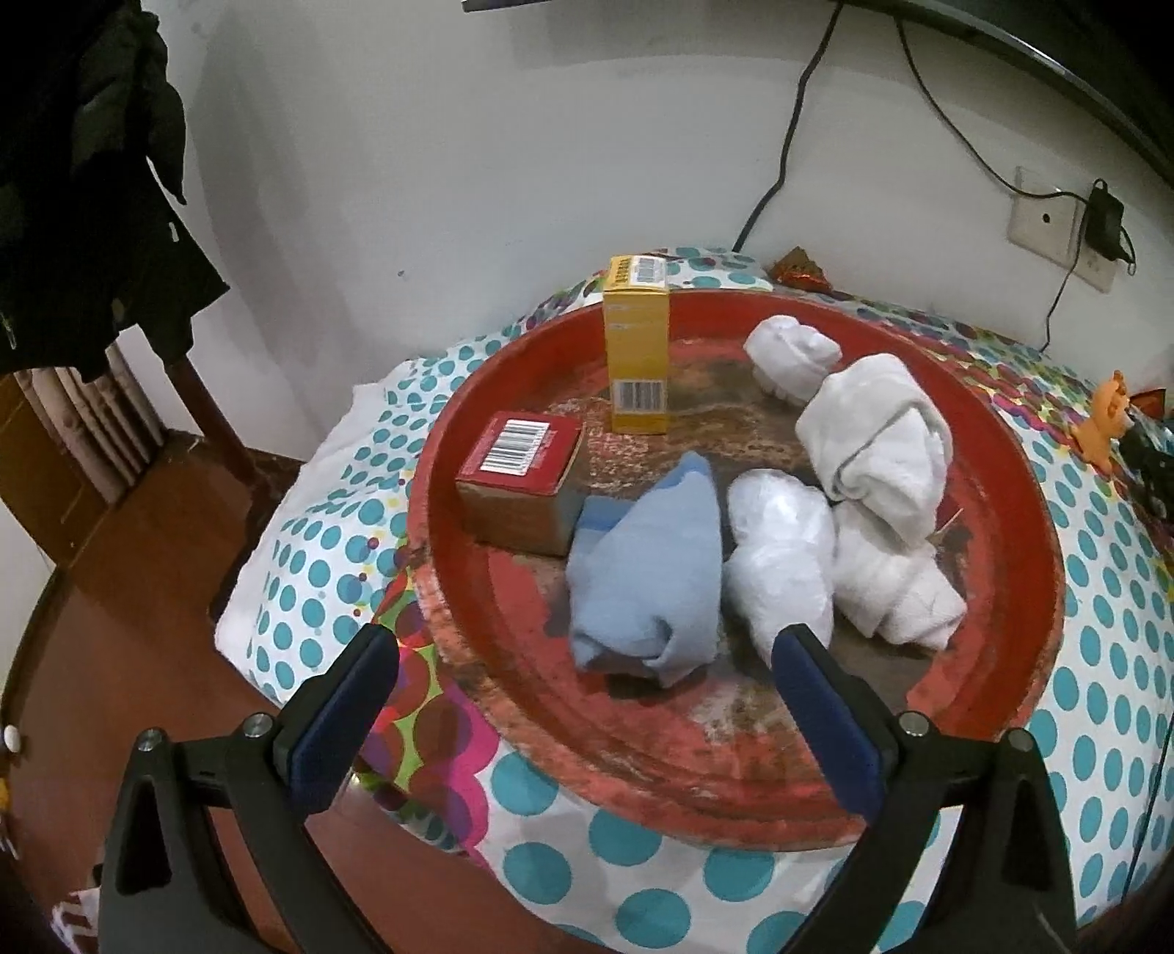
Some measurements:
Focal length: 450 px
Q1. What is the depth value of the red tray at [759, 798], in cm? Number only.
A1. 12.1

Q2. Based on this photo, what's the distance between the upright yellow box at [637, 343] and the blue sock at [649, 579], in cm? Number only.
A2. 12.2

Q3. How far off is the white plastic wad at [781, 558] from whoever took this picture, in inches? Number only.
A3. 5.6

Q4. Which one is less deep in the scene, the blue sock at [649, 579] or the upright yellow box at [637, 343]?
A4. blue sock

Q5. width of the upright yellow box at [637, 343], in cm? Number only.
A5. 3.1

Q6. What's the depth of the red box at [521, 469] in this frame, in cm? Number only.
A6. 17.6

